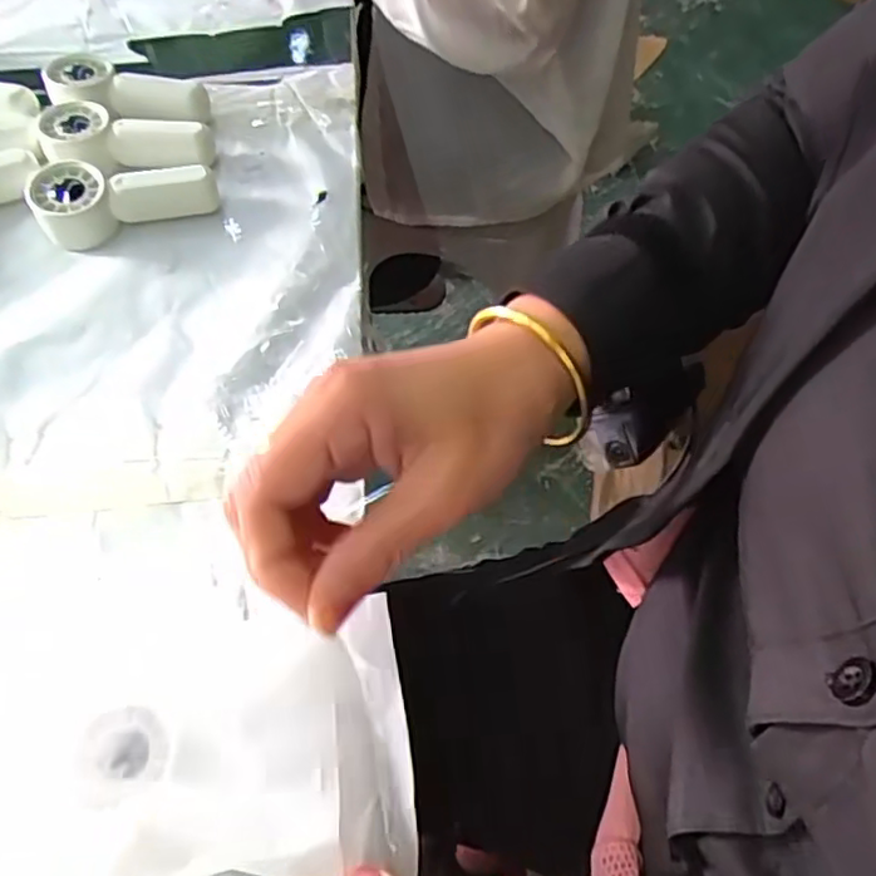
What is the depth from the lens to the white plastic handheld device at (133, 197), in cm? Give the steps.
Edge pixels: (25, 202), (220, 202)
Actual span parallel to the image plane ≈ 12.5 cm
Span in the image = 220 − 25 = 195 px
Focal length ≈ 740 px
Depth = focal length × actual span / span in the image = 740 × 12.5 / 195 = 47.4 cm
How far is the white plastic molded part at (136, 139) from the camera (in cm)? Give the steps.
Edge pixels: (36, 127), (214, 161)
Actual span parallel to the image plane ≈ 12.4 cm
Span in the image = √((214 − 36)² + (161 − 127)²) = 181 px
Depth = focal length × actual span / span in the image = 740 × 12.4 / 181 = 50.7 cm
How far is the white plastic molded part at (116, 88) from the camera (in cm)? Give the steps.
Edge pixels: (41, 73), (210, 109)
Actual span parallel to the image plane ≈ 12.3 cm
Span in the image = √((210 − 41)² + (109 − 73)²) = 173 px
Depth = focal length × actual span / span in the image = 740 × 12.3 / 173 = 52.6 cm
